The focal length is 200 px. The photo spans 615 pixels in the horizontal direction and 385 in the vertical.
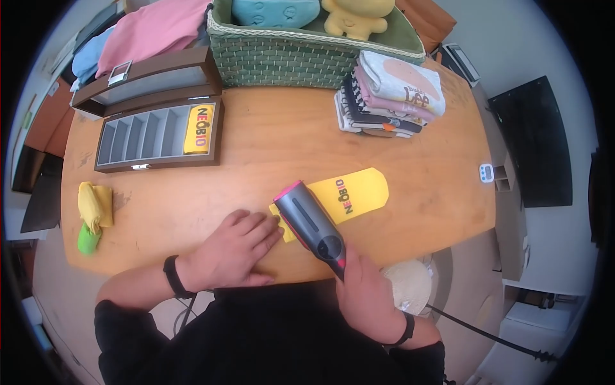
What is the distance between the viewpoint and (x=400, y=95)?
0.247m

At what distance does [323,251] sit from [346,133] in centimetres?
24.3

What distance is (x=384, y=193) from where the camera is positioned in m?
0.389

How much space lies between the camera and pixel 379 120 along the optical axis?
0.342 meters

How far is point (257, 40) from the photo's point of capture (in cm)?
22.1

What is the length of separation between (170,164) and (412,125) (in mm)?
486

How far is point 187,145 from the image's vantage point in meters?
0.285

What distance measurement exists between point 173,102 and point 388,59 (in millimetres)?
392

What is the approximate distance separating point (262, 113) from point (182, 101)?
0.540ft

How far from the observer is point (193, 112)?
287 mm

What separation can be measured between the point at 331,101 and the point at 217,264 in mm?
383

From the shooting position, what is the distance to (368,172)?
0.385 meters

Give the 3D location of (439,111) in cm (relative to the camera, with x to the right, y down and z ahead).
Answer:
(25.4, -16.3, 28.2)

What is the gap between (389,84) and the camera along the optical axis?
0.766ft

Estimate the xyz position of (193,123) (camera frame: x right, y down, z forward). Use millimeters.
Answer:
(-195, -129, 285)

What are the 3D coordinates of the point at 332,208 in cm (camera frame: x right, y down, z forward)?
(5.1, 2.0, 36.7)

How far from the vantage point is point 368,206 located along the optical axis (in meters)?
0.378

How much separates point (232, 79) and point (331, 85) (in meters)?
0.205
